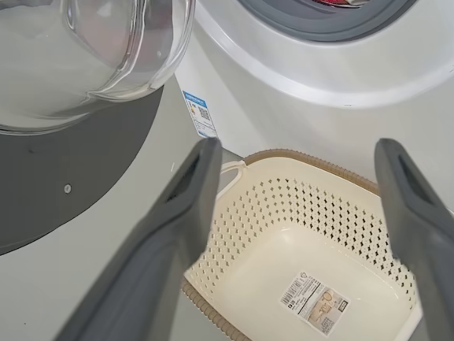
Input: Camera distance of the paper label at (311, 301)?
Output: approximately 540 millimetres
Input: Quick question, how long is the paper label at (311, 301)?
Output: approximately 82 millimetres
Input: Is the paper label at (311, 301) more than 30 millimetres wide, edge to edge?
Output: yes
